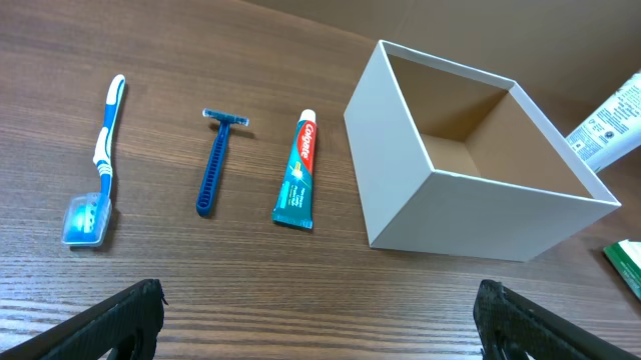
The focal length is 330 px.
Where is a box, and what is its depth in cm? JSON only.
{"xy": [479, 188], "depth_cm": 23.0}
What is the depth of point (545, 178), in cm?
32.9
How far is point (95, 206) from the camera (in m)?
0.22
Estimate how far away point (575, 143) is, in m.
0.38
